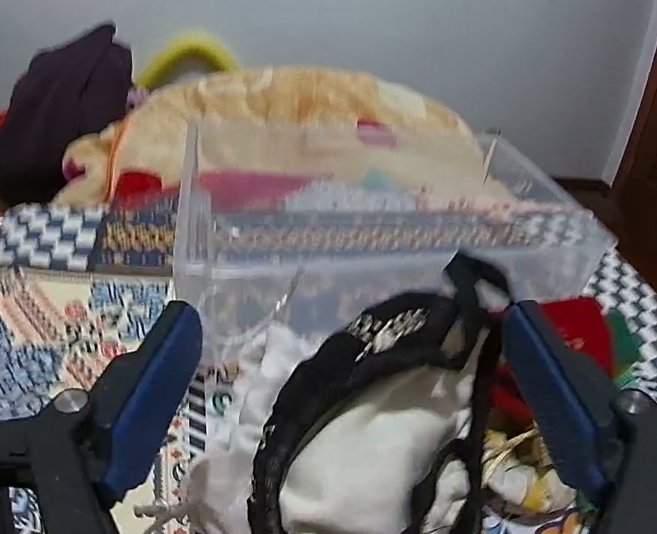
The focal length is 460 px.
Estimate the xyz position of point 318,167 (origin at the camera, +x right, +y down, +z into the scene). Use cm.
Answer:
(-0.8, -7.5, 34.7)

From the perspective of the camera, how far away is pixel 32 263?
10.76 inches

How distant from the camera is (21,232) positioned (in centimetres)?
29.4

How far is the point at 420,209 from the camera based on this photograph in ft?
1.299

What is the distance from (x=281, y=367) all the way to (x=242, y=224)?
0.178 metres

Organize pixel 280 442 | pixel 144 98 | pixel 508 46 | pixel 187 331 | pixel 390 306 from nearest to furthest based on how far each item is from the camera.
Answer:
1. pixel 187 331
2. pixel 280 442
3. pixel 390 306
4. pixel 144 98
5. pixel 508 46

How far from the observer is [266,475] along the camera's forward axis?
5.31 inches

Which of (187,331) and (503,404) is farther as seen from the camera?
(503,404)

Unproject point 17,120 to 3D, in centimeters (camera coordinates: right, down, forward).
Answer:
(-58.2, -24.1, 68.6)

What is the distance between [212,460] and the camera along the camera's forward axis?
0.149m

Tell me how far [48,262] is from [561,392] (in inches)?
12.19

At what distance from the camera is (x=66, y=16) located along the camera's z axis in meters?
1.235

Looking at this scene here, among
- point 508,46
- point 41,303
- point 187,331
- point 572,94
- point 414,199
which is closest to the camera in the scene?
point 187,331

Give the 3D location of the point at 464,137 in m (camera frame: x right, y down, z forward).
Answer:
(0.113, -0.105, 0.361)

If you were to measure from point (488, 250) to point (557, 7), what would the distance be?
6.442 ft

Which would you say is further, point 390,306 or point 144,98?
point 144,98

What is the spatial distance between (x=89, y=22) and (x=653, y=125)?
2565mm

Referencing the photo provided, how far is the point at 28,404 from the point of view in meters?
0.195

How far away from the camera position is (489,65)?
67.09 inches

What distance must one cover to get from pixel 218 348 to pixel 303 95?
2.328 feet

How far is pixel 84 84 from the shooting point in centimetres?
75.0

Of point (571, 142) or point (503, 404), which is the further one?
point (571, 142)

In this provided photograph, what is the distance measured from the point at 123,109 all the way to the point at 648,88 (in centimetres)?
238.4
